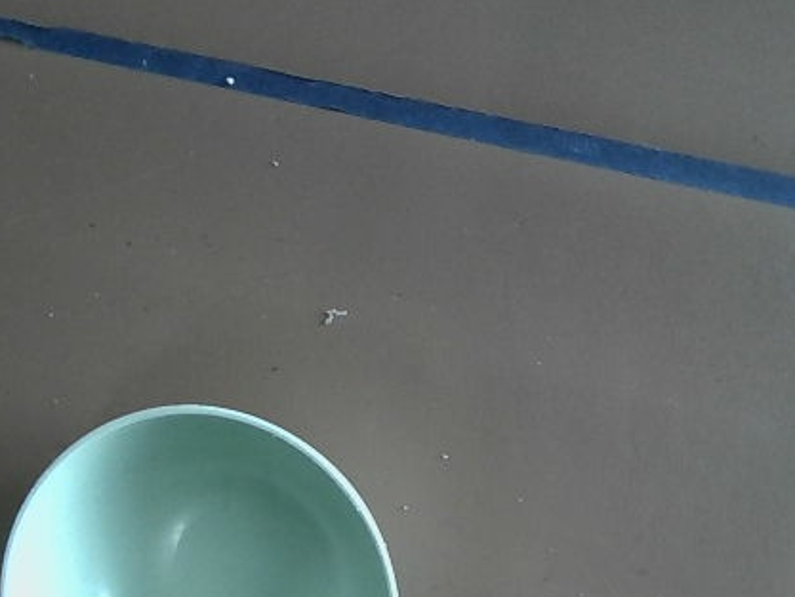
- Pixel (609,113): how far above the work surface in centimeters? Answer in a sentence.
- Relative to the work surface, the height of pixel (609,113) is 0.0 centimeters.
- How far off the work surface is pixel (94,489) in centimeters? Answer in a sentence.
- Pixel (94,489) is 3.9 centimeters above the work surface.
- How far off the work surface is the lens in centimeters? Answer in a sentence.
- The lens's height over the work surface is 32.0 centimeters.
